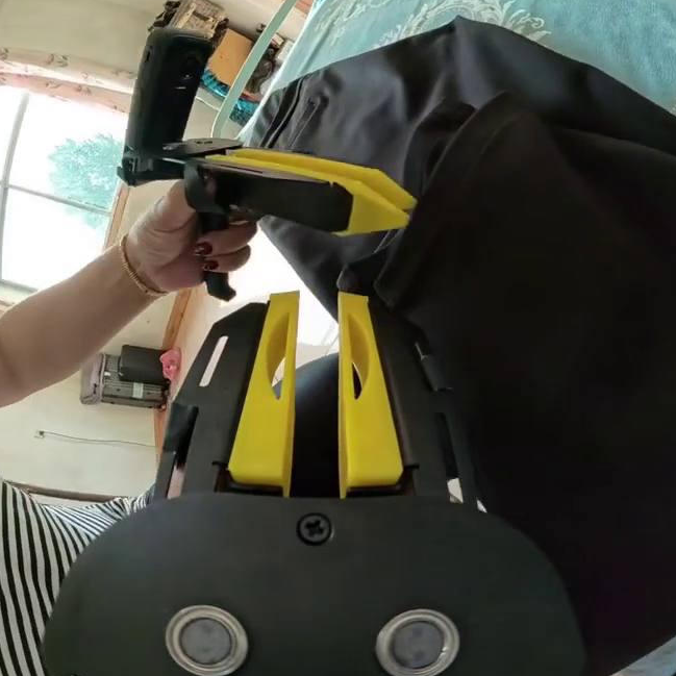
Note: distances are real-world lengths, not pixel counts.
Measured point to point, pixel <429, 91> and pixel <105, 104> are 3.60 metres apart.
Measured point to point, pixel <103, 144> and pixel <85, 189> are 0.62 metres apart.
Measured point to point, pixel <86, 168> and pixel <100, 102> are 0.84 metres apart.
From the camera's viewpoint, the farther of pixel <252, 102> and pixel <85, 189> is pixel <85, 189>.
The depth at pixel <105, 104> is 1.75 metres.
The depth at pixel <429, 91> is 0.25 metres.
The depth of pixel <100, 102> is 1.70 metres.
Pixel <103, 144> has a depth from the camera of 2.12 metres.
